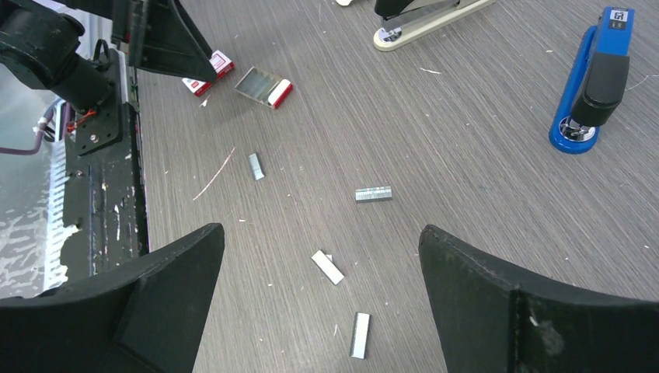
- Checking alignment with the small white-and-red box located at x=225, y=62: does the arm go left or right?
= left
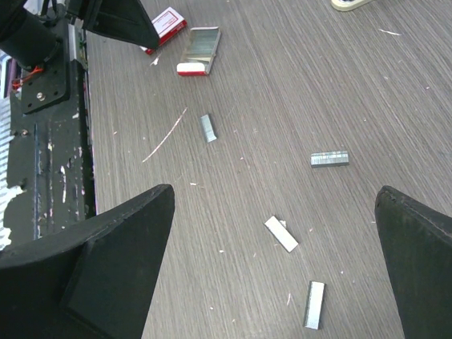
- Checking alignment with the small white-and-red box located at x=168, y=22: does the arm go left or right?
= left
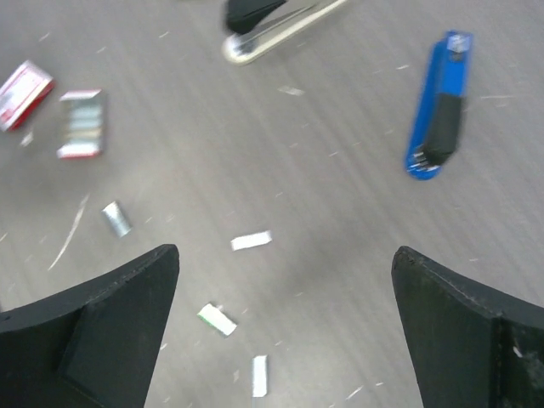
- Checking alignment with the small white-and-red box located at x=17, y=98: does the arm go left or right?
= left
